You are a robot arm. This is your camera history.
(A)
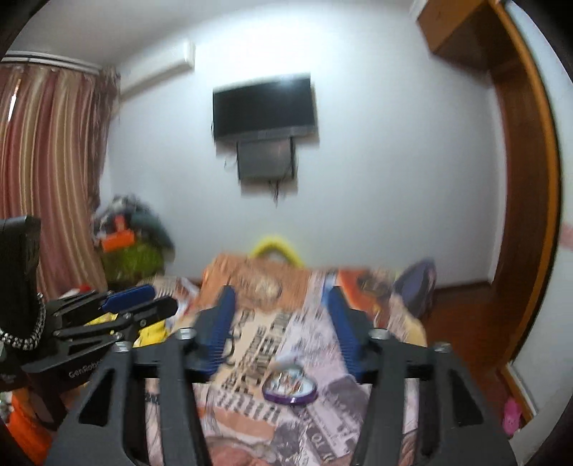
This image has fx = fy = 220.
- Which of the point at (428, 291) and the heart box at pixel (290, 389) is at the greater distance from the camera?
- The point at (428, 291).
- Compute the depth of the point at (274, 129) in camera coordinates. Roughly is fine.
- About 1.4 m.
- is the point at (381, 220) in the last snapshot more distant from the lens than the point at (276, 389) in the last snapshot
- Yes.
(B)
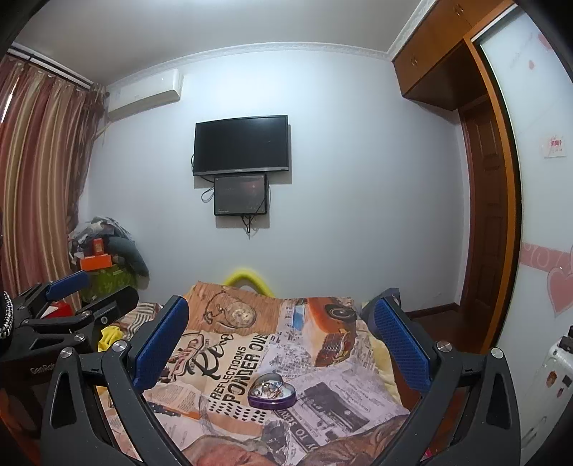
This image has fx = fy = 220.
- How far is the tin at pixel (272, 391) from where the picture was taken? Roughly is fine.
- About 0.4 m.
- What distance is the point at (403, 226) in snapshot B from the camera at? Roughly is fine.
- About 1.6 m.
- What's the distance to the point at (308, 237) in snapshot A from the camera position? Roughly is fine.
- About 1.6 m.
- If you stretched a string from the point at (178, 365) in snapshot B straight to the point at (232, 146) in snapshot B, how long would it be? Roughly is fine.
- About 1.5 m.
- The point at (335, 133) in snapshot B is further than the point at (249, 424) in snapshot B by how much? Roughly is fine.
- About 1.3 m.
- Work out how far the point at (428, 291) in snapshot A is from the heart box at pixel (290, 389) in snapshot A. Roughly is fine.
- About 1.4 m.
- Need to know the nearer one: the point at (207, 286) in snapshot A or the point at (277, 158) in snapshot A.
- The point at (207, 286) in snapshot A.
